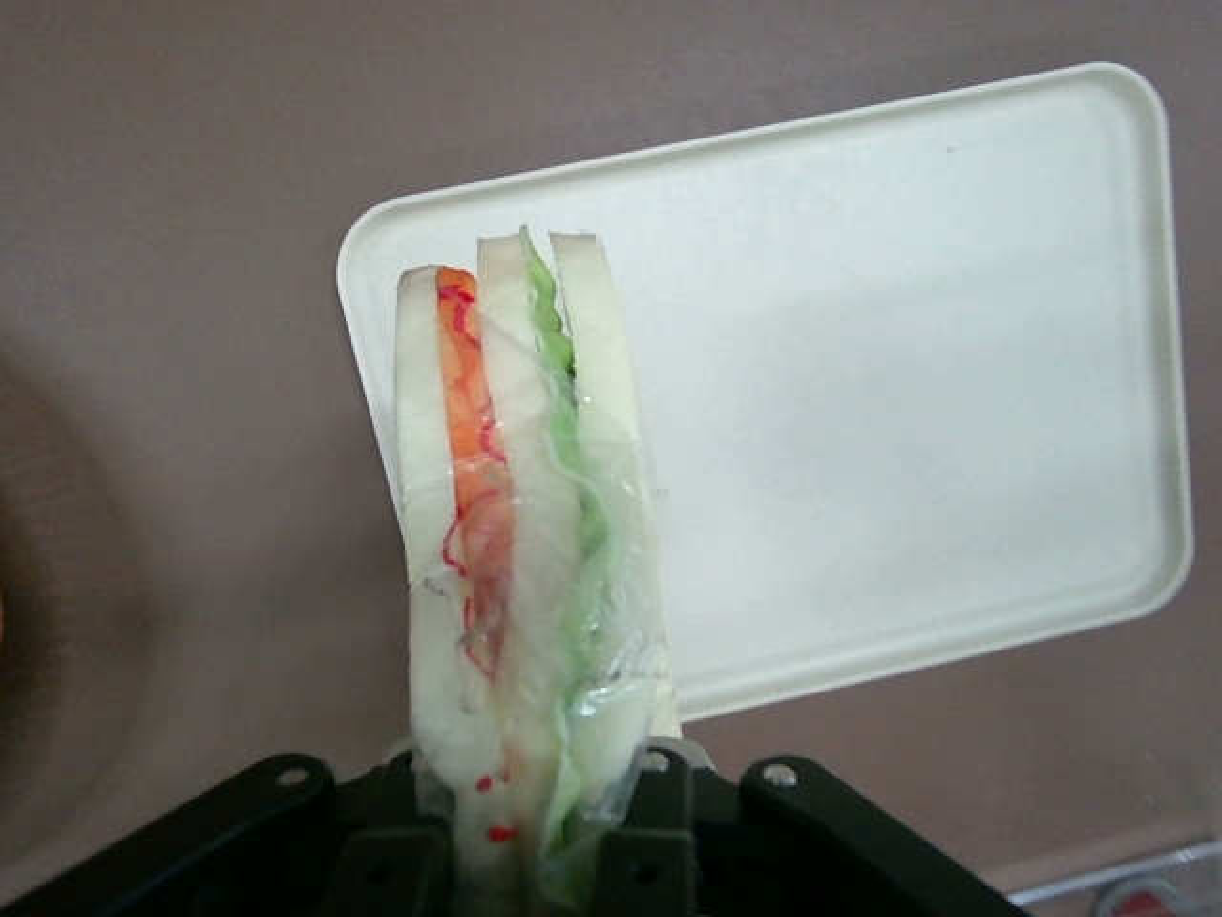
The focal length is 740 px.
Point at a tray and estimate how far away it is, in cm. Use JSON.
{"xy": [898, 402], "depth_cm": 35.5}
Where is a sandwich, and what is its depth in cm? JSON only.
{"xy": [516, 556], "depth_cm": 12.5}
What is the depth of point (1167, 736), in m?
0.397
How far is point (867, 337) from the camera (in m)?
0.349
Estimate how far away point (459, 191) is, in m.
0.325
